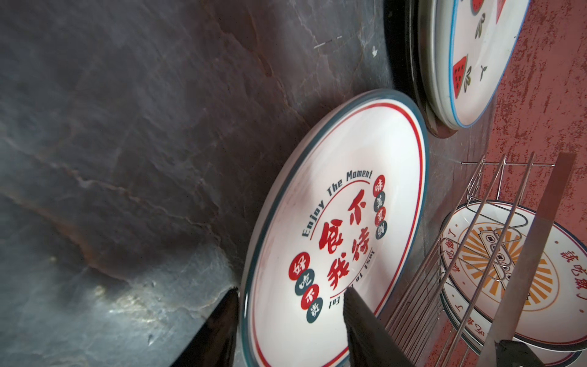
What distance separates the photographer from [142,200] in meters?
0.085

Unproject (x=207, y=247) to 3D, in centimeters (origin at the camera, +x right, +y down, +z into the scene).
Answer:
(-4.4, 3.2, 10.8)

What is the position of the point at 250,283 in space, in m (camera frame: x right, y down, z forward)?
(-0.019, 0.045, 0.098)

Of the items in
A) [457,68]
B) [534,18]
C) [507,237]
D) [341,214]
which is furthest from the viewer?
[534,18]

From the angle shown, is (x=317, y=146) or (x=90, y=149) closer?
(x=90, y=149)

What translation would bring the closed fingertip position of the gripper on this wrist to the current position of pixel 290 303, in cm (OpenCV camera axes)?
(0.0, 2.4, 4.1)

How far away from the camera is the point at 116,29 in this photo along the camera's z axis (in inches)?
2.72

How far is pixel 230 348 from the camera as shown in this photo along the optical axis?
0.275 ft

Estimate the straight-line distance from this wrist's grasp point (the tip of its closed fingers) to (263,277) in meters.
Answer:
0.021

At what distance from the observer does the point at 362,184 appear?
0.158 metres

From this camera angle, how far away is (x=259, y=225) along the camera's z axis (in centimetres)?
9.9

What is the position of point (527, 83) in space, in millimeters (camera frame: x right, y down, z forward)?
(448, -176, 389)

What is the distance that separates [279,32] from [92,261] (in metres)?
0.125

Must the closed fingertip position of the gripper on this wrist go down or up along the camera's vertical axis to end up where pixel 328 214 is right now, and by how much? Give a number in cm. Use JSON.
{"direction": "up", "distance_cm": 3.0}

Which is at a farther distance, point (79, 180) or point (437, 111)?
point (437, 111)

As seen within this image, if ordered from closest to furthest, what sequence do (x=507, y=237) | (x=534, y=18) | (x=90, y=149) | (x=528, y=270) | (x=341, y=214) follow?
(x=90, y=149) → (x=341, y=214) → (x=528, y=270) → (x=507, y=237) → (x=534, y=18)

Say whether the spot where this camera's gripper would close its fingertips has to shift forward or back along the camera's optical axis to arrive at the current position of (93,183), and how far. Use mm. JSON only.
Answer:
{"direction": "back", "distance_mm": 19}

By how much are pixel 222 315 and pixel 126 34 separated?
9.9cm

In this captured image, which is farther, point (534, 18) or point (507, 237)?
point (534, 18)

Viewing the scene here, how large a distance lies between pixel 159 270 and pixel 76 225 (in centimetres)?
3.6

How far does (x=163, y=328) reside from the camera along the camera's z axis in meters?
0.104

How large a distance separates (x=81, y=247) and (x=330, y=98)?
0.141 m

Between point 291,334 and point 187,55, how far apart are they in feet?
0.524

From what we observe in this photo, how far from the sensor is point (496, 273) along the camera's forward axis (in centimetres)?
28.5

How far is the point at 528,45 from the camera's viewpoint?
36.6 cm

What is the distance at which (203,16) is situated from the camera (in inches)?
3.27

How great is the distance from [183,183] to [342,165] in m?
0.093
